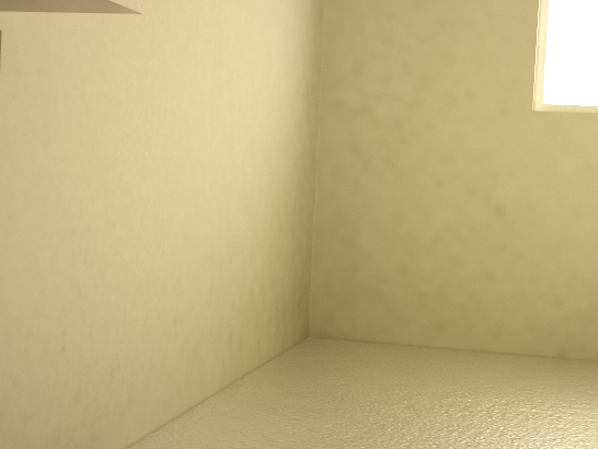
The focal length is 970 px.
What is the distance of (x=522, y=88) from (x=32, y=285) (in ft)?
12.6

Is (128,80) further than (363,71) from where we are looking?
No

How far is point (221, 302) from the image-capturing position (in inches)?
185

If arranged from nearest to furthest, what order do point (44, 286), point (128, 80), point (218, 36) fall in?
1. point (44, 286)
2. point (128, 80)
3. point (218, 36)

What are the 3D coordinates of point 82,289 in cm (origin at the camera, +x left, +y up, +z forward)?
(73, -22, 332)

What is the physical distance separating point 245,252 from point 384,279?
4.93ft

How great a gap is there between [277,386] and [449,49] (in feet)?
8.13

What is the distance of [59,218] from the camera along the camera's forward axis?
10.3ft

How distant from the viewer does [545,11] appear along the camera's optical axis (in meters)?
6.00

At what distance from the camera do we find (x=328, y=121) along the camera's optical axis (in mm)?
6301

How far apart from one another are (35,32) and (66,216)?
1.96 ft

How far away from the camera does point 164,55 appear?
3867 millimetres

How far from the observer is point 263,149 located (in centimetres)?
520

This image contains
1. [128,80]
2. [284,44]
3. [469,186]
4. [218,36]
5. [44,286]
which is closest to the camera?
[44,286]

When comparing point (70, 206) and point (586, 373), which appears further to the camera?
point (586, 373)

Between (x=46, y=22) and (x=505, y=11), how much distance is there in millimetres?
3687

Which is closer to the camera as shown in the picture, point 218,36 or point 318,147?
point 218,36

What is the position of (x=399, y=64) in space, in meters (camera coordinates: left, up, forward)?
(-0.64, 1.02, 6.16)

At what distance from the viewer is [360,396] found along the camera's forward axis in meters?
4.74

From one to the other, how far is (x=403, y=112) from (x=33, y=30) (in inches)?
140

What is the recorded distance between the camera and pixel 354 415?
437 cm

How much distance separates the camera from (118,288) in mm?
3593

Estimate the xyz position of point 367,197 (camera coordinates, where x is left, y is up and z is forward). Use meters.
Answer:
(-0.44, 0.17, 6.25)
